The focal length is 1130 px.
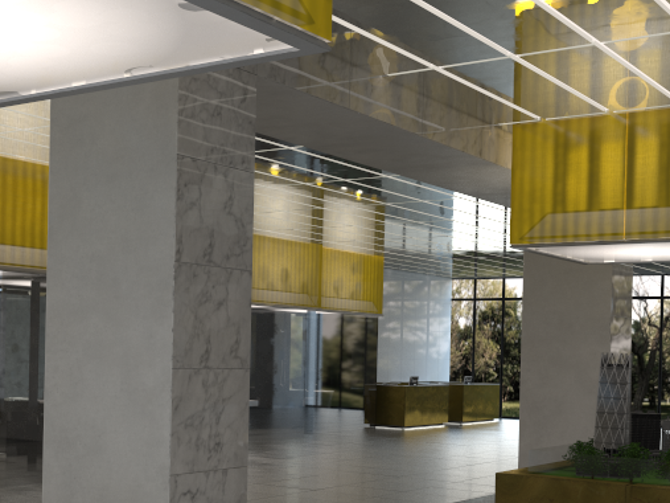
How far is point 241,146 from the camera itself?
11.6 metres

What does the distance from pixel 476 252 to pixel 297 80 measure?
26.3 m

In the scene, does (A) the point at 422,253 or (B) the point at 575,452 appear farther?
(A) the point at 422,253

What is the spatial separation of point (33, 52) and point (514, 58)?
28.2 ft

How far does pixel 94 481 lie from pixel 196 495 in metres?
1.02

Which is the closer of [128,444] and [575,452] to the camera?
[128,444]

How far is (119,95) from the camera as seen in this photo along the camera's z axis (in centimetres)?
1102

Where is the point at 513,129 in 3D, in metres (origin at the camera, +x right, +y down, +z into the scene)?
(2.45, -1.72, 17.59)

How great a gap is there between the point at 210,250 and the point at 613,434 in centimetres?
1008

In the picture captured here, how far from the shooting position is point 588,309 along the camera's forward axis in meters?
22.9

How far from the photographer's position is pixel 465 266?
44533 mm

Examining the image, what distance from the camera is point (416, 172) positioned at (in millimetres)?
18440

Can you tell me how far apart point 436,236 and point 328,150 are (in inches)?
683

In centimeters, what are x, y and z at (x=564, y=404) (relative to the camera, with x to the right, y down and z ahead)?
(422, 294, 2290)

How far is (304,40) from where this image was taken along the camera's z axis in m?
6.01

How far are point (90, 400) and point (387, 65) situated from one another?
553cm

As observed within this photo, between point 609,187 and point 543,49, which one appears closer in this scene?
point 543,49

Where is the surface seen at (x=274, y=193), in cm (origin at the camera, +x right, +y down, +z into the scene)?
(-131, -122, 2459)

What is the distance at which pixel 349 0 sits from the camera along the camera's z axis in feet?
37.3

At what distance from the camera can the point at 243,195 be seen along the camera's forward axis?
11645mm

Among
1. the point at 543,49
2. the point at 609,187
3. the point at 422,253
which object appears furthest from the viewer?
the point at 422,253

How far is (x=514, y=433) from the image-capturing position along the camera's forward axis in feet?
132

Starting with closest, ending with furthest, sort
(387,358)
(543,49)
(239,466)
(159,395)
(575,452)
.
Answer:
(159,395)
(239,466)
(543,49)
(575,452)
(387,358)
